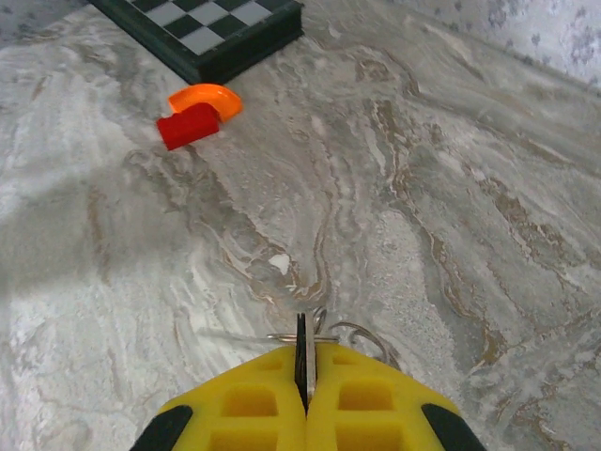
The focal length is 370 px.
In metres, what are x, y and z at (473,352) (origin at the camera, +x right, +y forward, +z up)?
(0.146, 0.308, -0.107)

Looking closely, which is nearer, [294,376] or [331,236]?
[294,376]

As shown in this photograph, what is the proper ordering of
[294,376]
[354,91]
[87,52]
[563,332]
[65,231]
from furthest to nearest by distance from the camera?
[87,52], [354,91], [65,231], [563,332], [294,376]

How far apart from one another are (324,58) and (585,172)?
33.9cm

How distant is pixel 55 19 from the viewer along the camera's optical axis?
0.587 metres

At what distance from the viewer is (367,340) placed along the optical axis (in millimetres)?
316

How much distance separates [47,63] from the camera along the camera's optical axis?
19.63 inches

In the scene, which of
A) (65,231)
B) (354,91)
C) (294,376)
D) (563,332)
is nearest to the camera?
(294,376)

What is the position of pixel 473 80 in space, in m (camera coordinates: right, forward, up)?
(0.220, 0.466, 0.187)

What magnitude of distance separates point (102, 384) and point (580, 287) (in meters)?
0.430

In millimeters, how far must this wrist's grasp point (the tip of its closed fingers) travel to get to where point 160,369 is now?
260

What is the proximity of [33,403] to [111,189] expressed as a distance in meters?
0.210

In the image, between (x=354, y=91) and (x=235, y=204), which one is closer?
(x=235, y=204)

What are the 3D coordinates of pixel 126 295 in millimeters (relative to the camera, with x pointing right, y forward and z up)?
(-163, 339, -65)

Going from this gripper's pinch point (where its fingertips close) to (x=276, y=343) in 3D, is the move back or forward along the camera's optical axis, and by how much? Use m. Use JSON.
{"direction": "forward", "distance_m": 0.223}

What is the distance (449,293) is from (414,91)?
0.263 m

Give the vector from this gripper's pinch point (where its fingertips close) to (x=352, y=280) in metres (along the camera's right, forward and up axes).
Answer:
(0.046, 0.248, -0.015)

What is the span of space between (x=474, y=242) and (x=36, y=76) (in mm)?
583

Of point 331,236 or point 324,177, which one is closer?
point 331,236

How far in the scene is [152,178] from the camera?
0.403 meters

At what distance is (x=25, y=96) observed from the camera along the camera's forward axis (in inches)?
18.47

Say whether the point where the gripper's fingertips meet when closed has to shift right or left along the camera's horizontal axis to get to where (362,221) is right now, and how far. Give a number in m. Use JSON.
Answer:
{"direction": "right", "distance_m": 0.061}

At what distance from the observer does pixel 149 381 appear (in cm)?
30.3

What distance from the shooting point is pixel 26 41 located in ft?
1.714

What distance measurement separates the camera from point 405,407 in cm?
6.3

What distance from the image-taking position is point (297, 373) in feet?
0.250

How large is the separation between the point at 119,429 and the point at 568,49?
640mm
